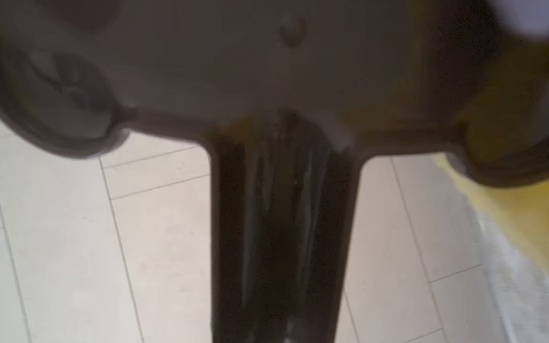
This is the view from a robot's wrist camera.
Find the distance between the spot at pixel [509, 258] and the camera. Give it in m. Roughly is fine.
0.36 metres
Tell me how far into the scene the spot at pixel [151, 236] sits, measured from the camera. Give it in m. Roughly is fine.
0.38 metres
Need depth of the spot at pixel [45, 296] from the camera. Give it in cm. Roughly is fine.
34 centimetres
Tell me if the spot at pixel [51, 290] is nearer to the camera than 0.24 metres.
No
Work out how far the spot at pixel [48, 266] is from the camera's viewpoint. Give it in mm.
350 millimetres
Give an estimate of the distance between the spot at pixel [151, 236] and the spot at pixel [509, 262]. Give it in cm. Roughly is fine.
42 centimetres
